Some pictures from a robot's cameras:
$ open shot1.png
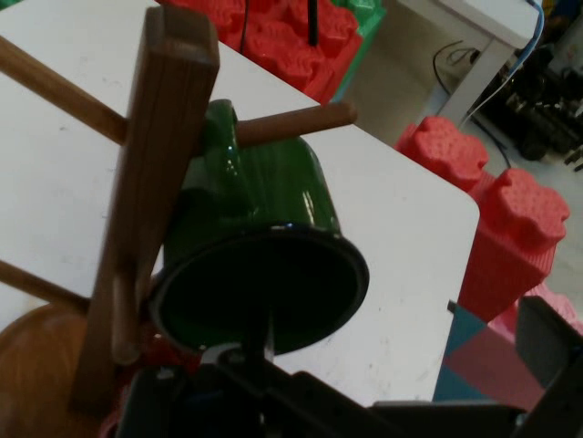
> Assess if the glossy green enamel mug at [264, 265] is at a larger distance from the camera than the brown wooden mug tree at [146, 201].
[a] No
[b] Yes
[b]
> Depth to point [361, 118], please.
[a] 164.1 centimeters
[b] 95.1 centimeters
[a]
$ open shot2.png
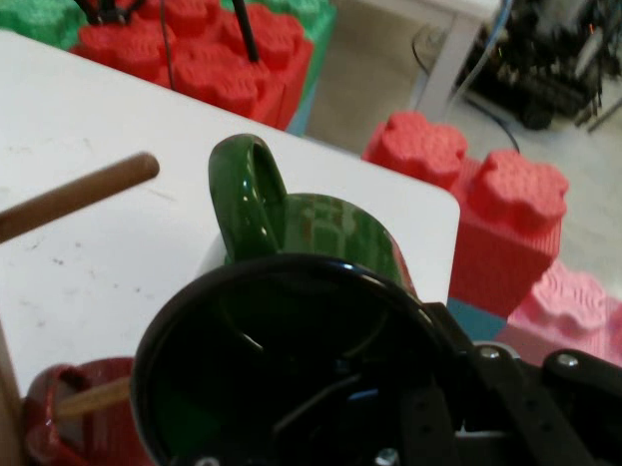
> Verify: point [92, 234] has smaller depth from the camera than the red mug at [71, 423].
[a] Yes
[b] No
[b]
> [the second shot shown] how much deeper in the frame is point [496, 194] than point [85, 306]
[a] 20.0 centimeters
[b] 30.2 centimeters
[b]
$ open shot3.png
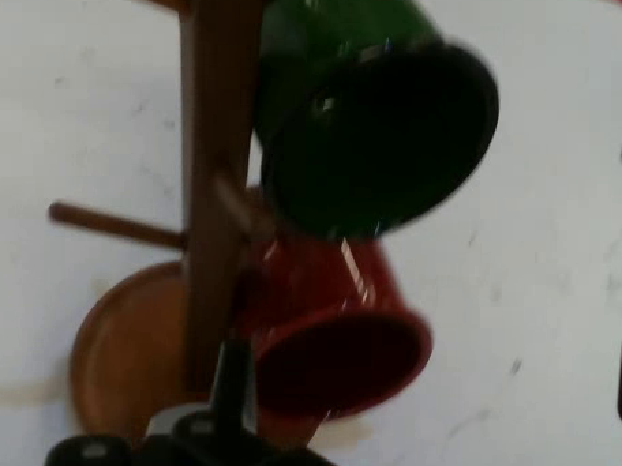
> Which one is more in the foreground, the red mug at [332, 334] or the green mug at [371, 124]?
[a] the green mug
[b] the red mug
[a]
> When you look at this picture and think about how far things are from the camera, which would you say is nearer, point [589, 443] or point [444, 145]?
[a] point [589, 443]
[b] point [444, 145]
[b]
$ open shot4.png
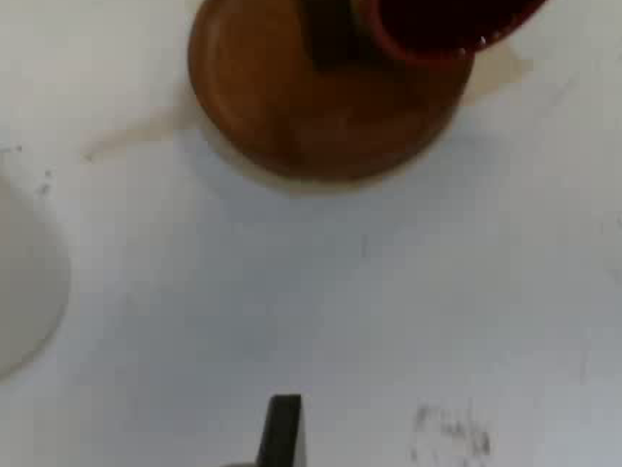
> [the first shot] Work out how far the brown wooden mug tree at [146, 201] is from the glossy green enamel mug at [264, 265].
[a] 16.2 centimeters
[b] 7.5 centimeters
[b]
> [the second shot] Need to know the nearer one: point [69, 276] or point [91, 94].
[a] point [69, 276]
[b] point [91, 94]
[a]
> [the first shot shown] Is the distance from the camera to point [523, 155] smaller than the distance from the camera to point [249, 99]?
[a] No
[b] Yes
[a]
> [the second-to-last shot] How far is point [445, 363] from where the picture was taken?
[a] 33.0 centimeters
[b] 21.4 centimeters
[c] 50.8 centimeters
[c]
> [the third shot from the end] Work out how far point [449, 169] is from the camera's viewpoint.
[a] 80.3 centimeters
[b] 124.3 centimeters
[a]
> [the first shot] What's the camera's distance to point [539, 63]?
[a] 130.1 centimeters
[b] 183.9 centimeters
[b]
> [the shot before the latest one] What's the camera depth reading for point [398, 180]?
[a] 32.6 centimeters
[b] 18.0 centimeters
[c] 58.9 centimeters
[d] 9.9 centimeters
[a]
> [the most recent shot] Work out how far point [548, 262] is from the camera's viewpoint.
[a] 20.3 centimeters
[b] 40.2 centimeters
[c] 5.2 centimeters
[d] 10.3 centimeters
[b]
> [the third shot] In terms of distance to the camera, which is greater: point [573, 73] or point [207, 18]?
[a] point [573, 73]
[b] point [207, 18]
[a]
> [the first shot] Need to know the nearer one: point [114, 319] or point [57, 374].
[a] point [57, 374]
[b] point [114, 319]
[b]
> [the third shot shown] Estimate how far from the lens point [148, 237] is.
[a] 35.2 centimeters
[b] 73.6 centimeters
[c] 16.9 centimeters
[a]
